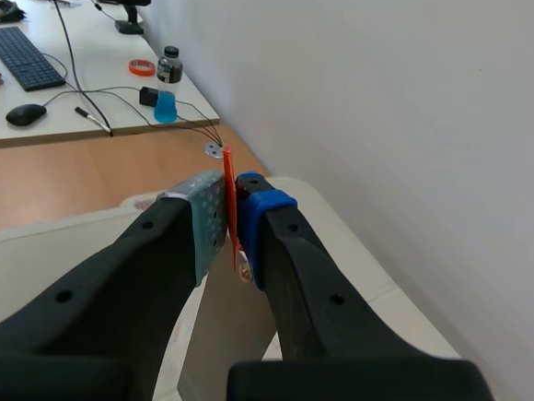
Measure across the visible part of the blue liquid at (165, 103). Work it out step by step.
Real span ≈ 9.0 cm
Edge pixels: (165, 91), (165, 122)
Span in pixels = 122 - 91 = 31 px
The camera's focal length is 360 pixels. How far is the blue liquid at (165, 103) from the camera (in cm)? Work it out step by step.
Depth = focal length * real span / span in pixels = 360 * 9.0 / 31 = 104.5 cm
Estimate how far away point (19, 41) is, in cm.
117.8
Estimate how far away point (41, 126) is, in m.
0.928
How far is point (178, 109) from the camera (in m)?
1.146
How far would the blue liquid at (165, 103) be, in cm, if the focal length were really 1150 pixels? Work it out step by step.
Depth = focal length * real span / span in pixels = 1150 * 9.0 / 31 = 333.9 cm
